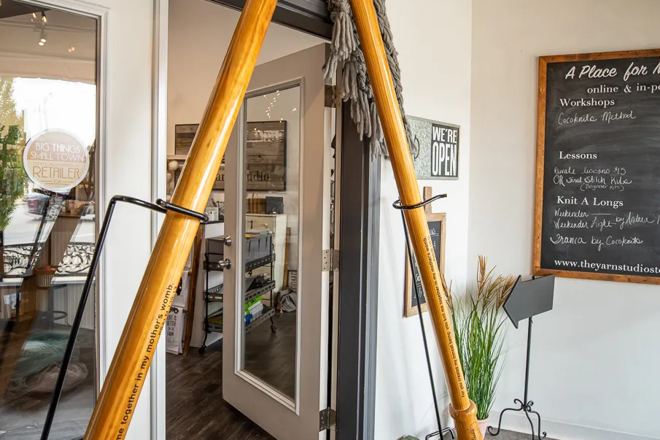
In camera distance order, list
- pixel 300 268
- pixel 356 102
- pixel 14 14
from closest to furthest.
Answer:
pixel 14 14 < pixel 356 102 < pixel 300 268

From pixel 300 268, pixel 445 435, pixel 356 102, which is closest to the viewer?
pixel 356 102

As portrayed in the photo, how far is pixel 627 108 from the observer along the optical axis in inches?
94.3

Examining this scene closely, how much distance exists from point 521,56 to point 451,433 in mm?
1973

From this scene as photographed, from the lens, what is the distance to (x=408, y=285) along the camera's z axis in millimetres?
2156

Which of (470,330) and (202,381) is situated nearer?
(470,330)

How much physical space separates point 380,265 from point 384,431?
2.50 ft

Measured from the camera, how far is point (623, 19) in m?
2.37

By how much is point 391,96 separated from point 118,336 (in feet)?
3.59

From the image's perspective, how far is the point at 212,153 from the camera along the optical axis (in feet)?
3.04

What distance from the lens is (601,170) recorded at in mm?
2449

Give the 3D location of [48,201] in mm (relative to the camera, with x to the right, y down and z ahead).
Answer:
(-696, -45, 1067)

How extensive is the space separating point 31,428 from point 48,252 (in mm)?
439

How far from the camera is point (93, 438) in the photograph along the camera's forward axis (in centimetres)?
80

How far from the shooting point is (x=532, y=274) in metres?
2.59

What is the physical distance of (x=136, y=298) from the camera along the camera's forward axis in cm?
83

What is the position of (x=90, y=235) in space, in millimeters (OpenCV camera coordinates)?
(-618, 39, 1126)

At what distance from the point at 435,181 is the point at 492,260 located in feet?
2.20

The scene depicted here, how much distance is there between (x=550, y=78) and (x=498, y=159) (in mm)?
487

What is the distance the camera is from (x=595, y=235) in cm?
249

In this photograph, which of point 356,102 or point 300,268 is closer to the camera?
point 356,102

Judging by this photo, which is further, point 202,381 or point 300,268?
point 202,381

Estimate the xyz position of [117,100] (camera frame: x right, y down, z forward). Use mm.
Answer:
(-547, -308, 1113)
